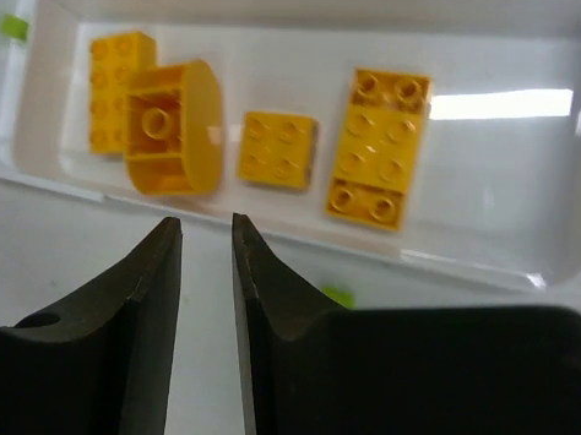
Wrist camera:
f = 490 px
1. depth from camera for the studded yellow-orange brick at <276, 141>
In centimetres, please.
Roughly 21.5cm from the viewpoint.
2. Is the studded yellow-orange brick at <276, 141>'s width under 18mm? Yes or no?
no
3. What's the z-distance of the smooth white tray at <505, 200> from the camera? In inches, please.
Roughly 7.6in from the viewpoint.
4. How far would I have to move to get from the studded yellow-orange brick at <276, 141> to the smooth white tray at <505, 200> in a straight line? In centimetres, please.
The distance is about 9.6cm.
